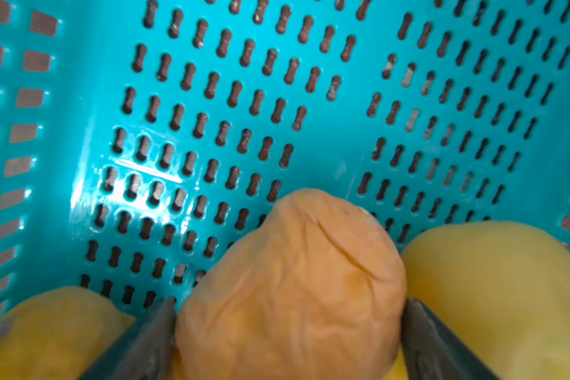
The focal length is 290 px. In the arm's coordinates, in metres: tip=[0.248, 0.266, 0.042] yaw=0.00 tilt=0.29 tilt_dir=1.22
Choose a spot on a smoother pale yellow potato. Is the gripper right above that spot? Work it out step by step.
Smoother pale yellow potato: pixel (504, 287)
Going straight down, the gripper lands at: (286, 311)
Offset right in the image ≈ 0.066 m
Offset up in the image ≈ 0.013 m
Image right, in the arm's axes = (cos(yaw), sin(yaw)) = (cos(0.00), sin(0.00)) = (1.000, 0.000)
Image up, in the arm's axes = (-sin(yaw), cos(yaw)) = (0.000, 1.000)
Move = offset right × image right + offset up × image up = 0.066 × (1.000, 0.000) + 0.013 × (0.000, 1.000) = (0.066, 0.013) m
Goal = tip + move = (0.248, 0.266) + (0.066, 0.013) = (0.314, 0.279) m
Length of the move = √(0.066² + 0.013²) = 0.067 m
Lined up (within 0.02 m)? 0.067 ≥ 0.02, so no
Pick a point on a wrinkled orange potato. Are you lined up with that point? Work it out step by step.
Wrinkled orange potato: pixel (293, 270)
Going straight down, the gripper lands at: (286, 311)
Offset right in the image ≈ 0.001 m
Offset up in the image ≈ 0.023 m
Image right, in the arm's axes = (cos(yaw), sin(yaw)) = (cos(0.00), sin(0.00)) = (1.000, 0.000)
Image up, in the arm's axes = (-sin(yaw), cos(yaw)) = (0.000, 1.000)
Move = offset right × image right + offset up × image up = 0.001 × (1.000, 0.000) + 0.023 × (0.000, 1.000) = (0.001, 0.023) m
Goal = tip + move = (0.248, 0.266) + (0.001, 0.023) = (0.249, 0.289) m
Length of the move = √(0.001² + 0.023²) = 0.023 m
Lined up (within 0.02 m)? 0.023 ≥ 0.02, so no
